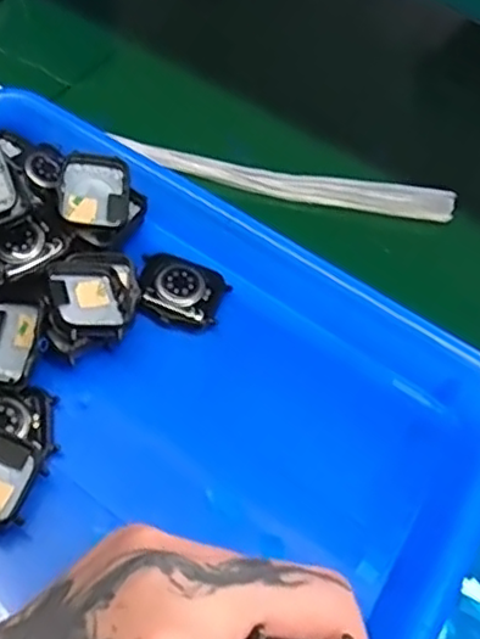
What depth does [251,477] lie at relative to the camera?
1.155ft

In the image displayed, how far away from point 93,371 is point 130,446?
39 mm

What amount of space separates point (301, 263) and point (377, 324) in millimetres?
48

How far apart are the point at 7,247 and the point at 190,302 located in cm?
9.5

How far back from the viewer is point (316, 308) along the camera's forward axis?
0.386 m

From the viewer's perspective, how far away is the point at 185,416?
358mm

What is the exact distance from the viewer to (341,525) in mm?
342

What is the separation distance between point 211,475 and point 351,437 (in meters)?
0.069

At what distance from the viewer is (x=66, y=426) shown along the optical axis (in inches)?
13.17

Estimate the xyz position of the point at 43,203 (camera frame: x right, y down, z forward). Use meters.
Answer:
(-0.103, -0.061, 0.370)

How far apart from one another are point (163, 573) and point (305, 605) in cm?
3.9

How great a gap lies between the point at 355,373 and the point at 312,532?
0.081 metres

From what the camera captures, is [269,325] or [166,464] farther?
[269,325]

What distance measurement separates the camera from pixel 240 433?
360 millimetres

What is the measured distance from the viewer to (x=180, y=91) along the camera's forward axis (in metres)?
1.980

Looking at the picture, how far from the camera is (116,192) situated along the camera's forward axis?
38.1 cm

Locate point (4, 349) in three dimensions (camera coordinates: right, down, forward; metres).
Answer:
(-0.112, 0.015, 0.340)

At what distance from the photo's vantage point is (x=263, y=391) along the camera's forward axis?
1.219 ft

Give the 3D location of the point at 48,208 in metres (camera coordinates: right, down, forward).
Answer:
(-0.100, -0.058, 0.369)
